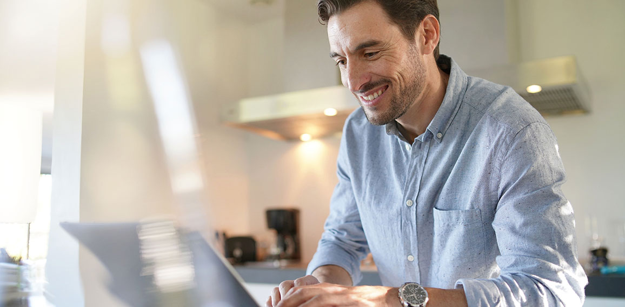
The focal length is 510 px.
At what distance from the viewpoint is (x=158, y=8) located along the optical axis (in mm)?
2291

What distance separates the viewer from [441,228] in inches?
37.5

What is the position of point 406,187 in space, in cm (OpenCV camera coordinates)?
(19, 7, 102)

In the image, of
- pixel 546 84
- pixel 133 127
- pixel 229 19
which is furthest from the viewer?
pixel 229 19

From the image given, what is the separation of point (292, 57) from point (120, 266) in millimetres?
2339

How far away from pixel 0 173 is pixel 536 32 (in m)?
2.65

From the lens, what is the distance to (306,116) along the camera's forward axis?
2.72 metres

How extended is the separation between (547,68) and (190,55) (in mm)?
1848

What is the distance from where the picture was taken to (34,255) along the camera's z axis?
0.86 m

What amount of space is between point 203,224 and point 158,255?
1895mm

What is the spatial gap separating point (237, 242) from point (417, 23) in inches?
93.7

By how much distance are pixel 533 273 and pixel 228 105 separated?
2415 millimetres

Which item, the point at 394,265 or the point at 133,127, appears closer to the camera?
the point at 394,265

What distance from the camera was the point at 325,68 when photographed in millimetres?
2885

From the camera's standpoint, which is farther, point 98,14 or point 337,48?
point 98,14

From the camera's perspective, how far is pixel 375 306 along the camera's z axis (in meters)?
0.72

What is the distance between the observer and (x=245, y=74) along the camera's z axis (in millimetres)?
3527

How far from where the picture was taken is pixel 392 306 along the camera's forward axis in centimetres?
73

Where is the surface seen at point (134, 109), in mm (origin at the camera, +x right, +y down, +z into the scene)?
(-477, -118, 1365)

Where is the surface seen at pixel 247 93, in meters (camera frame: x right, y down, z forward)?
(-0.45, -0.42, 3.55)

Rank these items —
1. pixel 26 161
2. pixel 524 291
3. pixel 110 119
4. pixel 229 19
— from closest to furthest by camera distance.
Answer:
pixel 524 291
pixel 26 161
pixel 110 119
pixel 229 19

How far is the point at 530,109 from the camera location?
89cm

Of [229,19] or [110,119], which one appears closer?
[110,119]
